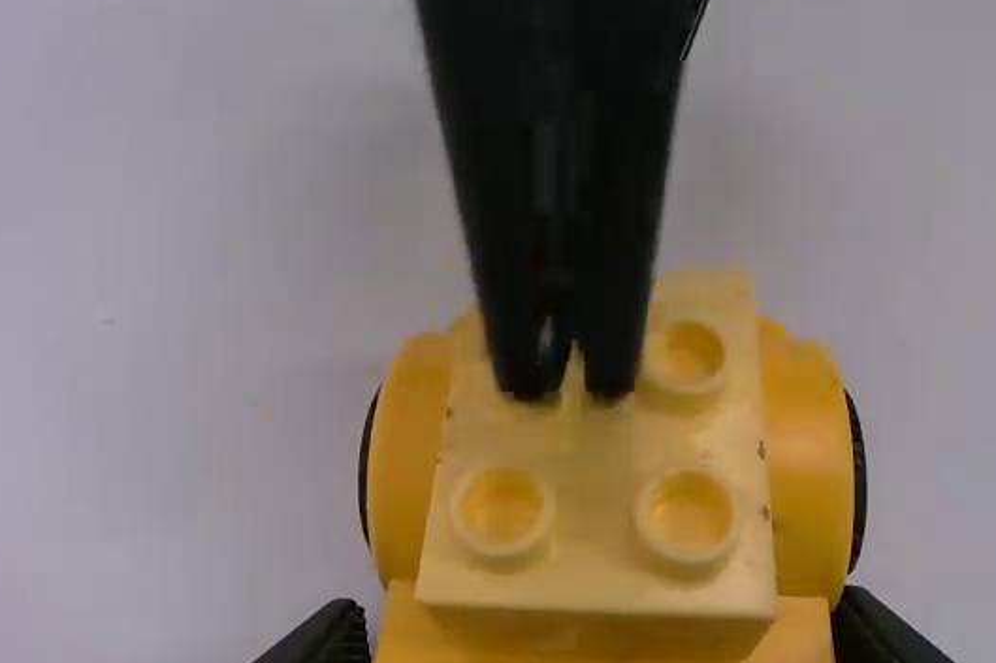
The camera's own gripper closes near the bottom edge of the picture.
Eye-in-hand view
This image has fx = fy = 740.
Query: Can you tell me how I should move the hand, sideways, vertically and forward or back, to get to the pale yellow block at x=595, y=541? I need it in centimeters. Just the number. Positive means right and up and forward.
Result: [0.0, 2.8, -1.5]
